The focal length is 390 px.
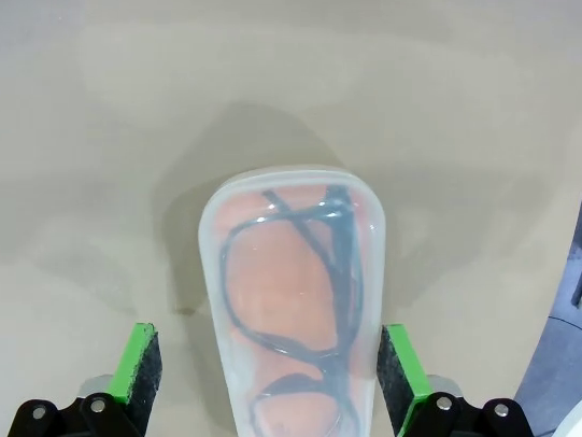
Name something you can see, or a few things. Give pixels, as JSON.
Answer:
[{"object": "pink glasses", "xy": [291, 298]}]

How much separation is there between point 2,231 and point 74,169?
0.163ft

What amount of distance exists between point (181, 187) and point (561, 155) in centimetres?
16.5

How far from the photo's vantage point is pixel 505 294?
169 mm

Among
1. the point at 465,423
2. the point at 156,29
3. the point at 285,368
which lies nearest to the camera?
the point at 465,423

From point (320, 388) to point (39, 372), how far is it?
14.7cm

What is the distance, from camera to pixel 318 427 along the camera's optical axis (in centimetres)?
16.1

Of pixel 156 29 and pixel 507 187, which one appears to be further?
pixel 507 187

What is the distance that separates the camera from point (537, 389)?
1.34 m

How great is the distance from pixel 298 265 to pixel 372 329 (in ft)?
0.14

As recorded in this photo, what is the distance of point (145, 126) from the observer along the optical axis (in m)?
0.13

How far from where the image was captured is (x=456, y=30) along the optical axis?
12.5 cm

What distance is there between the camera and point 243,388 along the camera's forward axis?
150 millimetres

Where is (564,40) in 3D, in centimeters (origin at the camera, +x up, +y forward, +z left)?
(8.0, 12.7, -12.0)

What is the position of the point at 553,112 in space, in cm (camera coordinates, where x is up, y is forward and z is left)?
(4.8, 13.9, -11.5)

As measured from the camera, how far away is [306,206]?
0.13 meters

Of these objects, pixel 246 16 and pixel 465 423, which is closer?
pixel 465 423

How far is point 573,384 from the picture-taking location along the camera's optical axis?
1.37 metres
